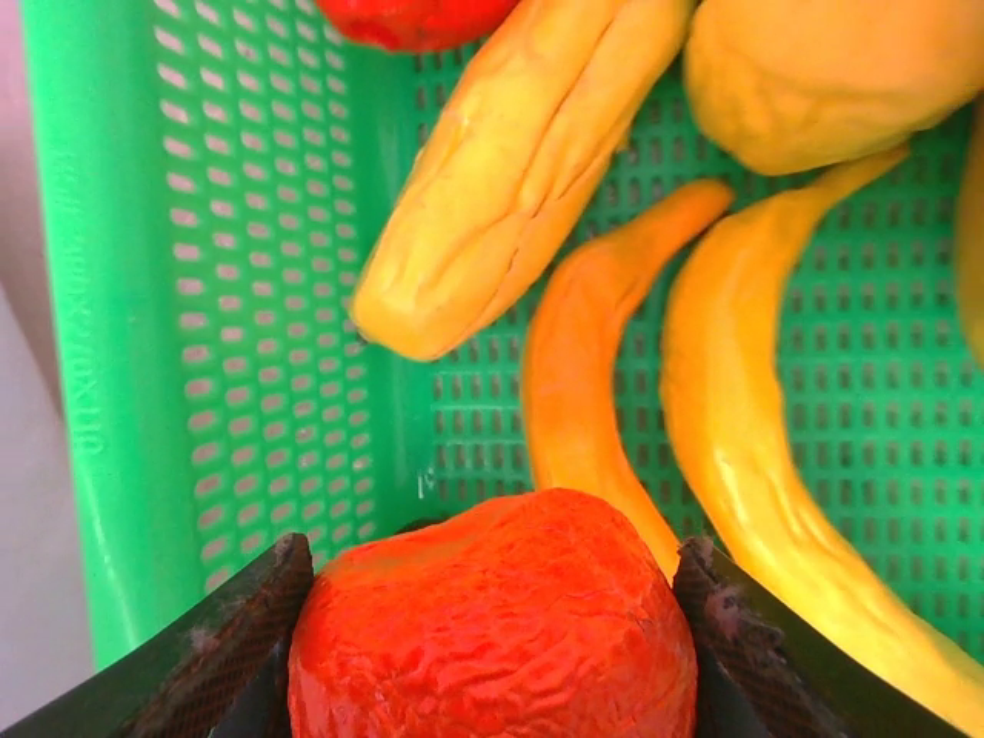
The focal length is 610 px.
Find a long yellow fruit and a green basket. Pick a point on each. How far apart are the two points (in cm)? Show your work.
Long yellow fruit: at (538, 114), depth: about 14.5 cm
Green basket: at (226, 149), depth: about 13.9 cm
Offset across the image: about 7.3 cm
Depth offset = 14.5 - 13.9 = 0.6 cm
Total distance = sqrt(offset across the image^2 + depth offset^2) = sqrt(7.3^2 + 0.6^2) = 7.3 cm
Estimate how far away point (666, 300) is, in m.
0.18
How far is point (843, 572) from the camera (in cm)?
15.3
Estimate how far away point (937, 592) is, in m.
0.18
